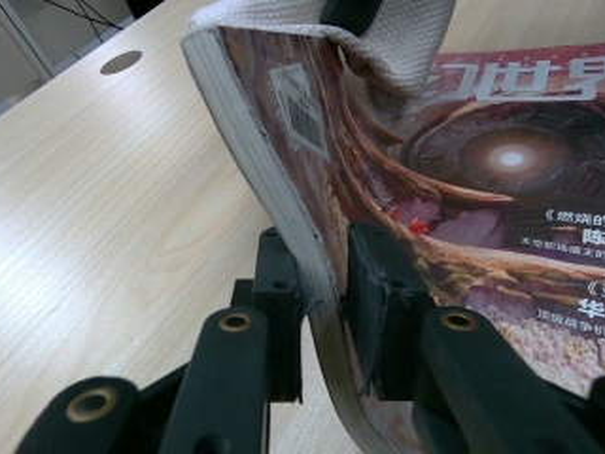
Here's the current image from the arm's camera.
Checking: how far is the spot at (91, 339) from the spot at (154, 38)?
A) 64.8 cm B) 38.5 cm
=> B)
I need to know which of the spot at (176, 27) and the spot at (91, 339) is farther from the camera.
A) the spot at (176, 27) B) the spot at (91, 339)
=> A)
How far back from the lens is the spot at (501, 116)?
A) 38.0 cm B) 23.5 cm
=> B)
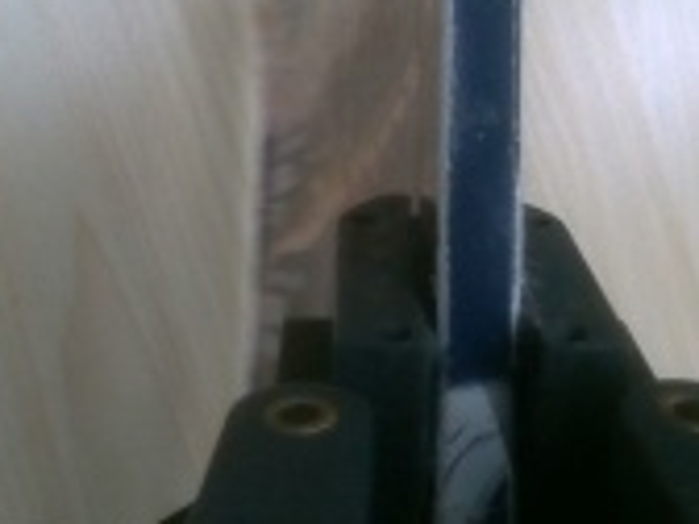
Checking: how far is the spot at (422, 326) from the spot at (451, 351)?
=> 0.3 cm
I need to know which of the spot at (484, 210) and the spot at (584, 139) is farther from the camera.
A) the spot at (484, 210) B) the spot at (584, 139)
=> B)
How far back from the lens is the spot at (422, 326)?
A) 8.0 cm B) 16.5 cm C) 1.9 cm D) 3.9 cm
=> A)
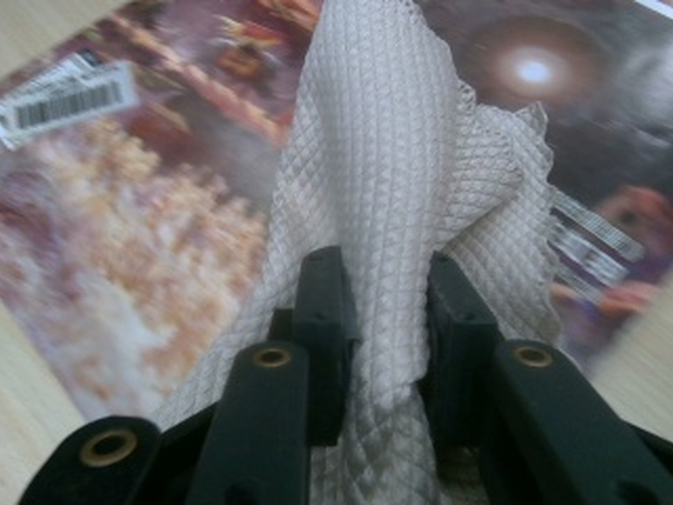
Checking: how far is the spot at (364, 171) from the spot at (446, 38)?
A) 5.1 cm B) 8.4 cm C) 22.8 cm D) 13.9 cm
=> B)
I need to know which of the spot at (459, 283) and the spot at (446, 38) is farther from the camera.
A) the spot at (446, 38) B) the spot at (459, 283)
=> A)
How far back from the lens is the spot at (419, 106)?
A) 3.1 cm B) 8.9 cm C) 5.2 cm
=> B)
